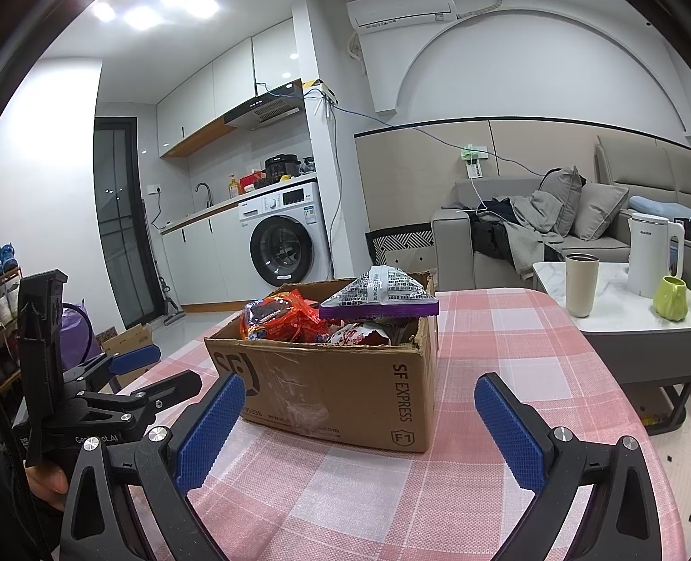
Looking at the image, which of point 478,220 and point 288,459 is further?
point 478,220

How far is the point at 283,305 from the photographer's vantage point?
0.949 ft

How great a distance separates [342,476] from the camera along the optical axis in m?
0.20

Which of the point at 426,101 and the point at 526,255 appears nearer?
the point at 526,255

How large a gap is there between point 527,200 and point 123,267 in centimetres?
402.6

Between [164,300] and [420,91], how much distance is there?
391.4 centimetres

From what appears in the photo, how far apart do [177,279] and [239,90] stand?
234.8 cm

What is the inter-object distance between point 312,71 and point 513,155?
2.16 meters

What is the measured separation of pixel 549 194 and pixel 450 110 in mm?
1528

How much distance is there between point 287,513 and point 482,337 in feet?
1.13

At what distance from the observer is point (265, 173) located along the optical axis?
2.71 meters

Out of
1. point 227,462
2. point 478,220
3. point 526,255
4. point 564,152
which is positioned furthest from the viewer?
point 564,152

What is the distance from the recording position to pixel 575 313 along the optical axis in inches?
20.13

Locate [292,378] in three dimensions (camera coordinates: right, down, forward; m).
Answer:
(-0.046, 0.083, 0.225)

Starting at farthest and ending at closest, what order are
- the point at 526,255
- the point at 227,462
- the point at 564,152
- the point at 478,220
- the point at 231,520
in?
1. the point at 564,152
2. the point at 478,220
3. the point at 526,255
4. the point at 227,462
5. the point at 231,520

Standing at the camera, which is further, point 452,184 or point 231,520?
point 452,184

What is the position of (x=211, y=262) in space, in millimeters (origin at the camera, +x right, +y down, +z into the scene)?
(-1436, -205, 2746)

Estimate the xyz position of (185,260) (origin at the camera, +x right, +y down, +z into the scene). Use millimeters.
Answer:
(-1887, -265, 2901)

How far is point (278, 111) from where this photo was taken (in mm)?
2639

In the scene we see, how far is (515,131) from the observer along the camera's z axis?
7.474 ft

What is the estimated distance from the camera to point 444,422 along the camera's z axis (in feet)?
0.78

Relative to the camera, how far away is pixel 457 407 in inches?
9.88

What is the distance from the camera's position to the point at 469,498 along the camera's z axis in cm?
14.6
